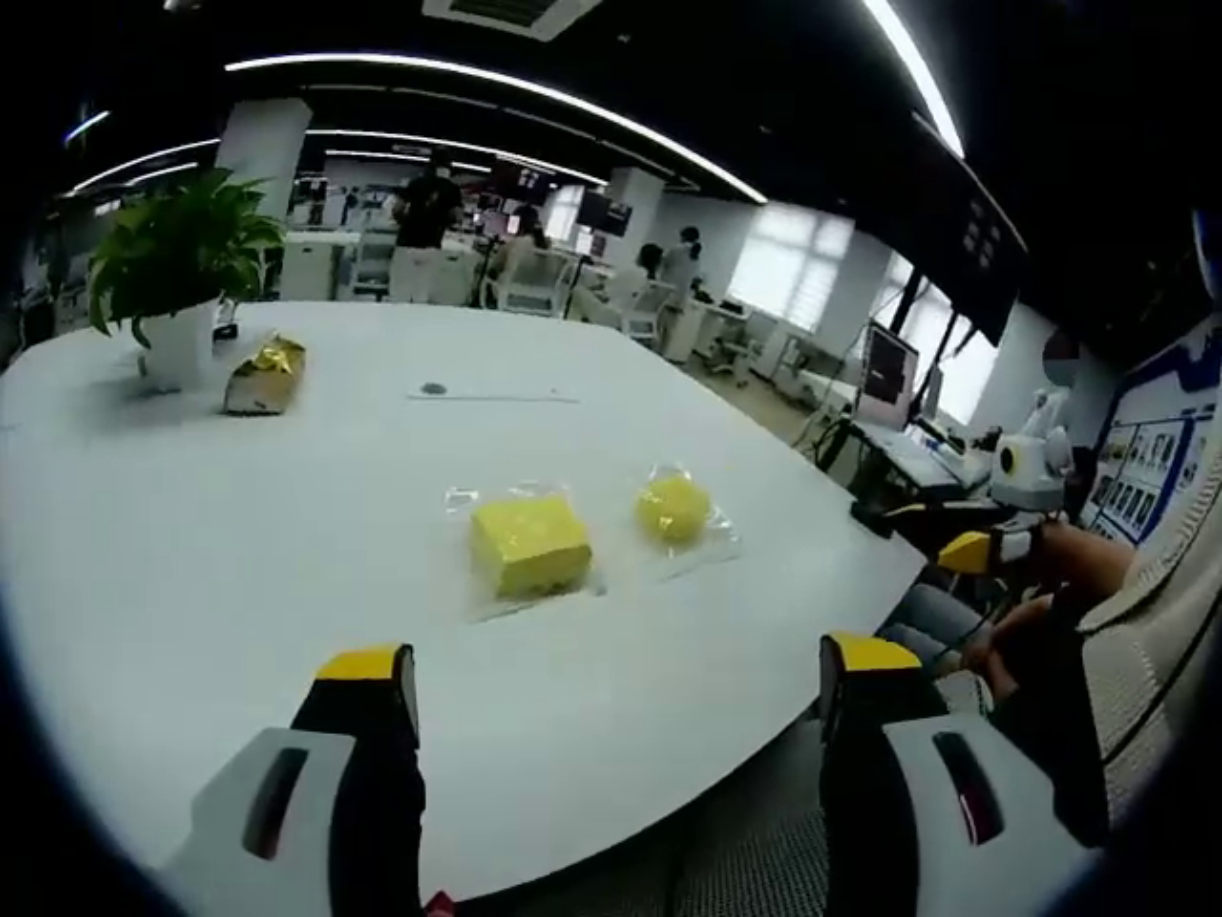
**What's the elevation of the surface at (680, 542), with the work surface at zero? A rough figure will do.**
0 centimeters.

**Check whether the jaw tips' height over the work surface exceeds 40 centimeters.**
No.

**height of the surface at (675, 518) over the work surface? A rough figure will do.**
3 centimeters.

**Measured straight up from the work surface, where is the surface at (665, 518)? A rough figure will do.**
3 centimeters.

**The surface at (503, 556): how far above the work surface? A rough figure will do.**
4 centimeters.

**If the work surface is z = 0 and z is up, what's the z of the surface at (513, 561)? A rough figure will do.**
4 centimeters.

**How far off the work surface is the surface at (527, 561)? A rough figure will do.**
4 centimeters.

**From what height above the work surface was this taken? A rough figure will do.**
26 centimeters.

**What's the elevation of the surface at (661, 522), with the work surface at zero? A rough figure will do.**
2 centimeters.

